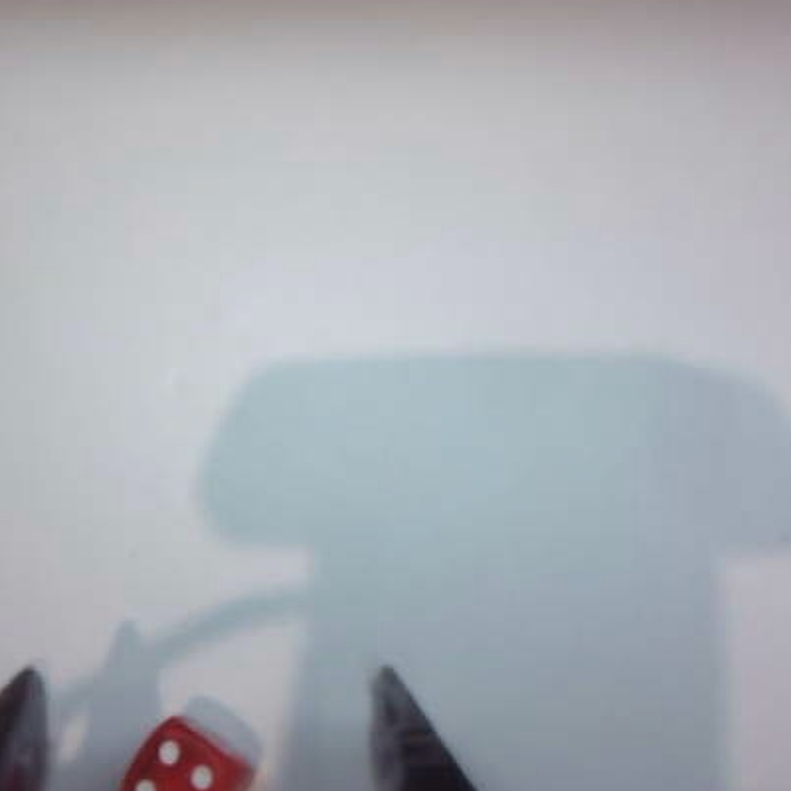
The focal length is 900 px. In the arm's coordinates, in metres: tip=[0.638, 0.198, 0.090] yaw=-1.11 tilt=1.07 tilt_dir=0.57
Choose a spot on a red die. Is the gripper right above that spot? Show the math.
Red die: pixel (186, 762)
Going straight down, the gripper lands at: (273, 703)
Error right in the image ≈ -0.008 m
Error up in the image ≈ -0.007 m
Image right, in the arm's axes = (cos(yaw), sin(yaw)) = (cos(-1.11), sin(-1.11)) = (0.445, -0.896)
Image up, in the arm's axes = (-sin(yaw), cos(yaw)) = (0.896, 0.445)
Move = error right · image right + error up · image up = -0.008 · (0.445, -0.896) + (-0.007) · (0.896, 0.445) = (-0.010, 0.004) m
Goal = tip + move = (0.638, 0.198) + (-0.010, 0.004) = (0.628, 0.202) m
Length of the move = √((-0.010)² + 0.004²) = 0.011 m
Lined up (within 0.02 m)? 0.011 < 0.02, so yes
